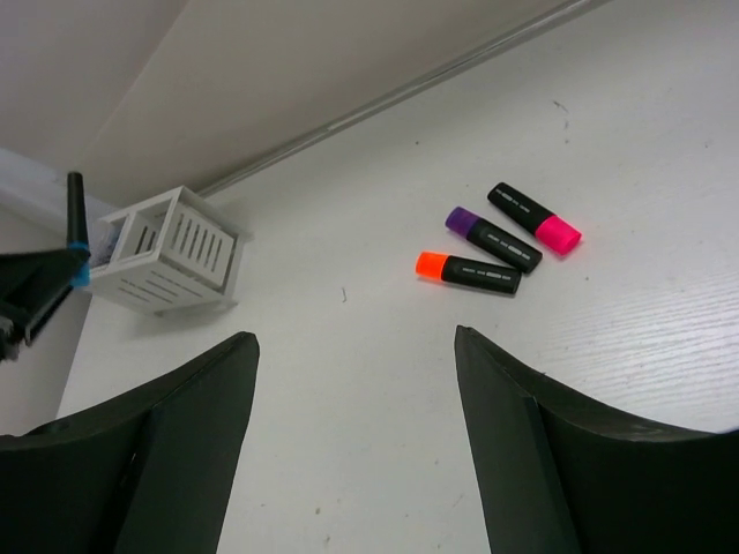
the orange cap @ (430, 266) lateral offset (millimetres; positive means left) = -65
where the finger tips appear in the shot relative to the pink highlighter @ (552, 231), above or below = below
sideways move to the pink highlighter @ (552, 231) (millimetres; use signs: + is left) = -168
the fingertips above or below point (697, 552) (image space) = above
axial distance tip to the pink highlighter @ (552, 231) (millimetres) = 213
